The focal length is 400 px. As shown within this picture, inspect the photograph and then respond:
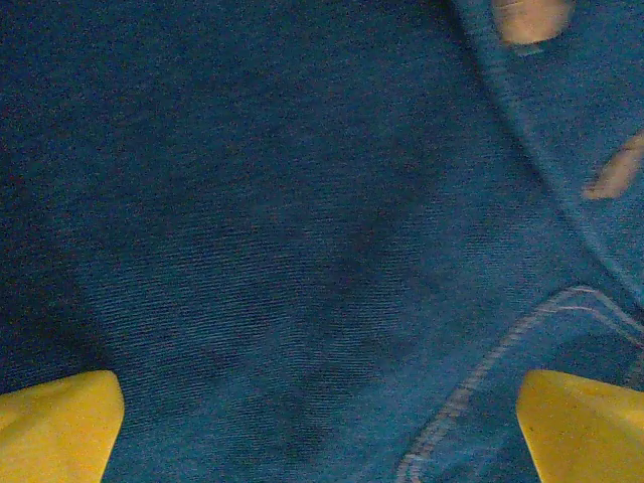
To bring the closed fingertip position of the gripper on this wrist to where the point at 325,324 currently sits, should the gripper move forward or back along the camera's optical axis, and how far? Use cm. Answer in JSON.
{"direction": "forward", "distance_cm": 2.0}

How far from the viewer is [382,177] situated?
100 millimetres

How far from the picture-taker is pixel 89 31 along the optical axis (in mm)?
64

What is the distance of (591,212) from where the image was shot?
0.468 feet

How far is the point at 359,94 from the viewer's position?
0.089m

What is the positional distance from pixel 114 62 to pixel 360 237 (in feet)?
0.217

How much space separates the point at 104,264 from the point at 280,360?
0.055 m

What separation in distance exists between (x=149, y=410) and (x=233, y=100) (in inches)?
3.19

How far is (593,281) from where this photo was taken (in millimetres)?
165

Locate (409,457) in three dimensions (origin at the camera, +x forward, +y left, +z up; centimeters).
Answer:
(16.7, -4.0, -9.2)

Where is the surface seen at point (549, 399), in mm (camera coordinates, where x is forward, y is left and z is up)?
(82, -49, -33)

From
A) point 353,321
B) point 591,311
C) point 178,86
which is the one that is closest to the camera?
point 178,86

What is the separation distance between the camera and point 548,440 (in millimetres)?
82

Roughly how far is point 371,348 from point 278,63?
0.087 meters

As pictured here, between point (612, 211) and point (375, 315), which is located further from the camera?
point (612, 211)

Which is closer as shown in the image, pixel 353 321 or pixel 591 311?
pixel 353 321

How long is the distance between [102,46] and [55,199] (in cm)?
2.9

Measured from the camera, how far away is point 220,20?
71 mm

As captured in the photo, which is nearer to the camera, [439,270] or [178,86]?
[178,86]

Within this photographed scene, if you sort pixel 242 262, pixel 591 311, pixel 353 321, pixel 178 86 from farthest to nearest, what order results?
pixel 591 311 → pixel 353 321 → pixel 242 262 → pixel 178 86

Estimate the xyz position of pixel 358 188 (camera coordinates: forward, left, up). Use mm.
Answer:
(98, -11, 13)

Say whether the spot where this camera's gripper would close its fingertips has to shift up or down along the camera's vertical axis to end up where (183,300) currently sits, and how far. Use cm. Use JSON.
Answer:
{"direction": "up", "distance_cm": 2.1}

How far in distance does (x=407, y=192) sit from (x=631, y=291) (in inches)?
5.82

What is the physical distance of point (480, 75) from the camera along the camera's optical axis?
9.9cm

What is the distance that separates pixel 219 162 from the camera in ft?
0.273

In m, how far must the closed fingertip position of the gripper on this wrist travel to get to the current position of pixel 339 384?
0.037

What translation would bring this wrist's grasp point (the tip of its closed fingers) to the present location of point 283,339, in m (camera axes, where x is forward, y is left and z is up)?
(0.018, 0.010, 0.008)
